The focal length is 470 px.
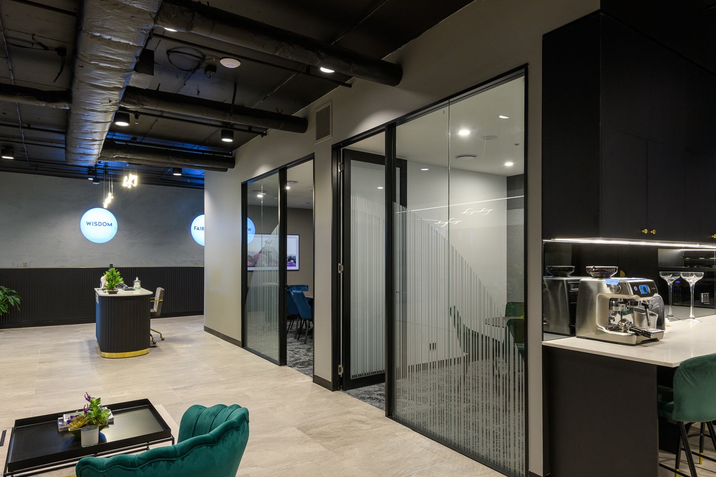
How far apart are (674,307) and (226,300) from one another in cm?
681

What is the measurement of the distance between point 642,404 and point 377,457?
6.09 feet

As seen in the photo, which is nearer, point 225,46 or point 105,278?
point 225,46

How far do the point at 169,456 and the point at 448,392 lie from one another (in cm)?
245

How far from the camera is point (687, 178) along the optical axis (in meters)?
3.42

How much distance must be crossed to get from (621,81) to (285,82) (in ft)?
11.5

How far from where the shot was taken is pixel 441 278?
12.7 feet

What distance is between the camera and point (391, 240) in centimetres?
439

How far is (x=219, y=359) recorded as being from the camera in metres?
6.94

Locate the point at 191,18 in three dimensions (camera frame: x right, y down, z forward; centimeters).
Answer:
(-112, -147, 323)

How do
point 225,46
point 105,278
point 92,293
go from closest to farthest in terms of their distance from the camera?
1. point 225,46
2. point 105,278
3. point 92,293

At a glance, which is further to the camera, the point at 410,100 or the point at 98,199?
the point at 98,199

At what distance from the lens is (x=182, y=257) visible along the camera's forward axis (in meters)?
12.5

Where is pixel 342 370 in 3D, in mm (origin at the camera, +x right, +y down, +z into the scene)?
(-174, 1512, 5246)

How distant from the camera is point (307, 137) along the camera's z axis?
593 cm

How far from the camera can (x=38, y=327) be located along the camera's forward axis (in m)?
10.5

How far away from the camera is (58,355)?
24.1ft

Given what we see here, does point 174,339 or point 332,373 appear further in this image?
point 174,339

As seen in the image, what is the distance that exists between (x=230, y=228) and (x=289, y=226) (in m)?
4.57

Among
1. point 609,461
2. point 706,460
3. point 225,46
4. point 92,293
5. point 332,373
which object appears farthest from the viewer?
point 92,293

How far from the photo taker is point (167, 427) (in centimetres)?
288

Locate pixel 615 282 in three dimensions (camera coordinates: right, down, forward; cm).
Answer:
(164, 28, 292)

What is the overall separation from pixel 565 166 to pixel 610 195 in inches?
12.1
